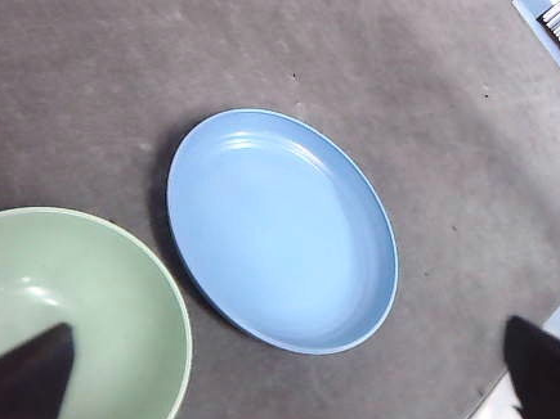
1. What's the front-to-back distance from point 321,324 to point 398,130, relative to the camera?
18.4 centimetres
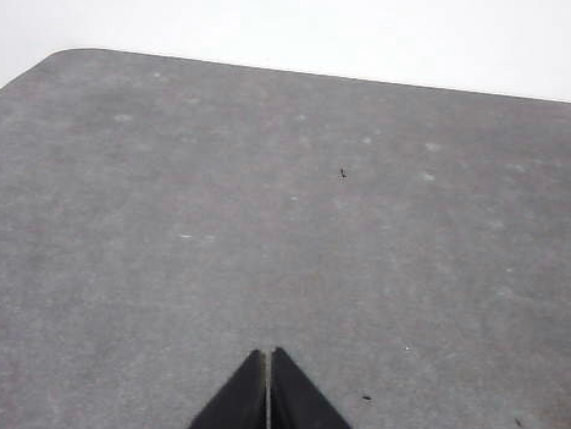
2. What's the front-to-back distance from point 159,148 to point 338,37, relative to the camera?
20.7 centimetres
